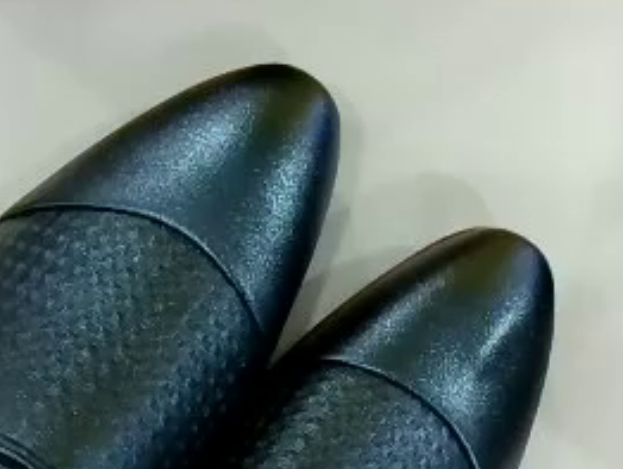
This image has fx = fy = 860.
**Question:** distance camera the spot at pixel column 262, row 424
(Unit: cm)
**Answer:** about 20.6 cm

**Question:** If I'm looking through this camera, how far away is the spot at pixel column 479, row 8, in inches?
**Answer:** about 11.5 in

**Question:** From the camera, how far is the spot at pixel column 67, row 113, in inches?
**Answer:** about 10.3 in

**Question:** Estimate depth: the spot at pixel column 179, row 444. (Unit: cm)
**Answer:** about 19.0 cm

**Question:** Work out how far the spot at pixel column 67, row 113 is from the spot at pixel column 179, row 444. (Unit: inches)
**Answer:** about 4.8 in

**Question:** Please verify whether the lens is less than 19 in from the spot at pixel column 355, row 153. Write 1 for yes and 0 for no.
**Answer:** 1

